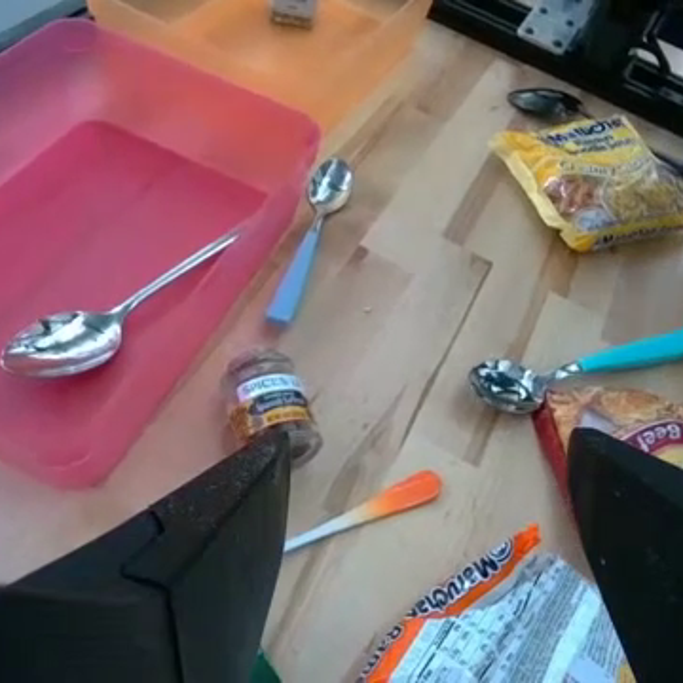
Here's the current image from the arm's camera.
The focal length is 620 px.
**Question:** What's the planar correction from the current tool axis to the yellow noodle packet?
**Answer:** 15.9 cm right, 0.8 cm up

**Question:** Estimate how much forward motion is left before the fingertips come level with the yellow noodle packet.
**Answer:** 37.1 cm

